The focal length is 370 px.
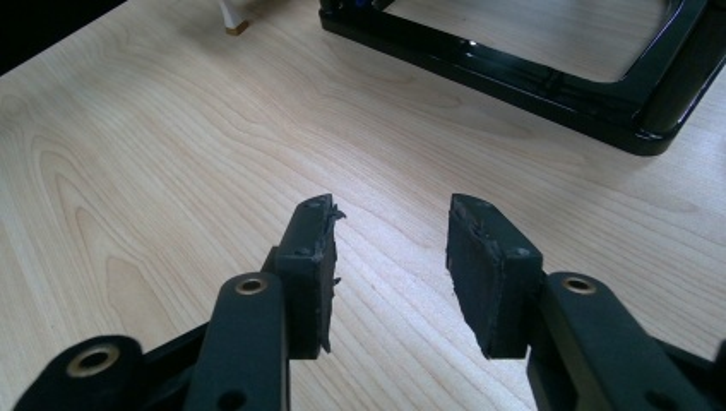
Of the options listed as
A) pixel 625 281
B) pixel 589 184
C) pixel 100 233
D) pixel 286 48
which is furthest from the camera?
pixel 286 48

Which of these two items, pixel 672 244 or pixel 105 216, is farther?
pixel 105 216

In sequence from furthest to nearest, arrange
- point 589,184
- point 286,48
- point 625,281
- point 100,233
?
1. point 286,48
2. point 100,233
3. point 589,184
4. point 625,281

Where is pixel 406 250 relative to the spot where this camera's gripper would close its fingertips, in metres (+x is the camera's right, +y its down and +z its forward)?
(0.014, 0.017, 0.082)

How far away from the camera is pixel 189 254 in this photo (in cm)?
22.1

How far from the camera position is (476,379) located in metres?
0.156

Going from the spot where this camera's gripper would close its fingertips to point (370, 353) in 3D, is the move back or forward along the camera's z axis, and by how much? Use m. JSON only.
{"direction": "forward", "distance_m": 0.058}

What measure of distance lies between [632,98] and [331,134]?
0.177 m

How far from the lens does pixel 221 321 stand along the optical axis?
6.2 centimetres

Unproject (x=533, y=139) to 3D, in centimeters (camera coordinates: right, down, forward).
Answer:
(10.0, -3.8, 21.7)

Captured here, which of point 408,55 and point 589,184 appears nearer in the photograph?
point 589,184

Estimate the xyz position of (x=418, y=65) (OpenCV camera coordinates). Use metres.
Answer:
(0.041, -0.101, 0.270)

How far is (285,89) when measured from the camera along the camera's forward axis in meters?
0.286

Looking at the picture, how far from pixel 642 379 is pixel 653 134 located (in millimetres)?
190

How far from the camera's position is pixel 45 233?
0.253 meters

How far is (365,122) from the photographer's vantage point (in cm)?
25.1

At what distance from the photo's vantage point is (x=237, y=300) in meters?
0.067

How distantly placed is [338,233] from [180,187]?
121mm

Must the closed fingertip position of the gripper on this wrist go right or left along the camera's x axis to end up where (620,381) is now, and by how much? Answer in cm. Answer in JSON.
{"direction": "right", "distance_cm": 2.5}

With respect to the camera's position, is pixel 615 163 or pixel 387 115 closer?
pixel 615 163

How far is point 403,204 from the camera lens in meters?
0.210

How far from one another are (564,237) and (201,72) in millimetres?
307

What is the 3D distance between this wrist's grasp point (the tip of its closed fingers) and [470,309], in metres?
0.035

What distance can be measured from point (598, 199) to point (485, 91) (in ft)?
0.321

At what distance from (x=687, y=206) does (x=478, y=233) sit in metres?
0.164

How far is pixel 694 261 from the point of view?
165 mm

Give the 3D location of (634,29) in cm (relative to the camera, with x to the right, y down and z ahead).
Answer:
(18.4, -11.8, 24.9)
